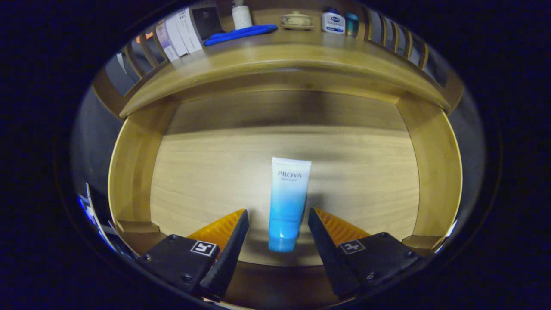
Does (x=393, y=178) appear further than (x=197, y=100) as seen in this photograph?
No

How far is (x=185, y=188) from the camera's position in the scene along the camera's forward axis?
173 mm

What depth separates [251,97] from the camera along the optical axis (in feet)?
0.760

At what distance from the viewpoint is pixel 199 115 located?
0.226m

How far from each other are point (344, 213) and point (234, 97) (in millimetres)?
288

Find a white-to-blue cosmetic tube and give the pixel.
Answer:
(287,203)

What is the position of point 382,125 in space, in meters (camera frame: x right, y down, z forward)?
(0.193, -0.069, 0.199)

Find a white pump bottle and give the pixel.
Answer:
(241, 15)

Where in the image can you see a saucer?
[297,27]

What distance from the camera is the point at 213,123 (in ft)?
0.706

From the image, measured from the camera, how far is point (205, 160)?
0.622 ft

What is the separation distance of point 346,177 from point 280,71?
163 mm

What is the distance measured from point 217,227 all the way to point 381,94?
351 millimetres

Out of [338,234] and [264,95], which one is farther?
[264,95]

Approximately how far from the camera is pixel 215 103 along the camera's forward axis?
23.4 centimetres

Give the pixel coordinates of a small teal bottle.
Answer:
[351,24]

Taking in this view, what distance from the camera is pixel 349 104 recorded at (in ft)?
0.710

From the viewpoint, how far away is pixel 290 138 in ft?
0.643

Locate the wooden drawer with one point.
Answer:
(133, 172)

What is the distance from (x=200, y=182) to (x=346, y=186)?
0.675 ft

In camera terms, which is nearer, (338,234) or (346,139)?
(338,234)

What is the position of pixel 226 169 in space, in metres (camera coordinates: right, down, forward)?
(-0.074, 0.019, 0.183)

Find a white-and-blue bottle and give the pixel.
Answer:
(332, 22)
